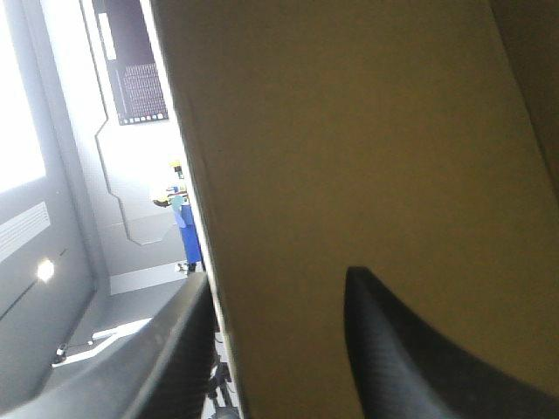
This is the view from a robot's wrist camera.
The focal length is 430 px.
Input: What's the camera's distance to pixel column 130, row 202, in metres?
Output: About 4.62 m
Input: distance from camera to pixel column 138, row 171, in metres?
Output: About 4.62 m
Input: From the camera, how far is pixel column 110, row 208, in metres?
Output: About 4.53 m
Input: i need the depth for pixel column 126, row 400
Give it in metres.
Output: About 0.06 m
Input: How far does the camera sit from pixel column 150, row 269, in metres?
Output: About 4.73 m
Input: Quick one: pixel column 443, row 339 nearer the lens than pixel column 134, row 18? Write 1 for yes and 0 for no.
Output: 1
